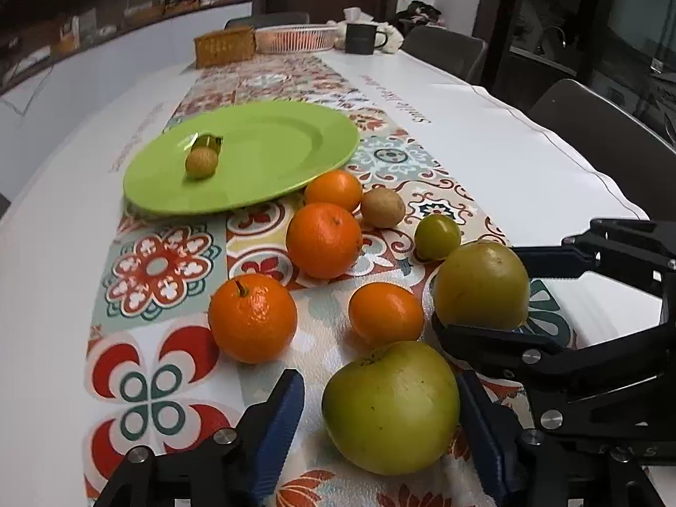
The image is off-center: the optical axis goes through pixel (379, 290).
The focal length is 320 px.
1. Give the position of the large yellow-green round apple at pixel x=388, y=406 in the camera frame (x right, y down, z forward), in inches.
(0.1, 1.3, 3.5)
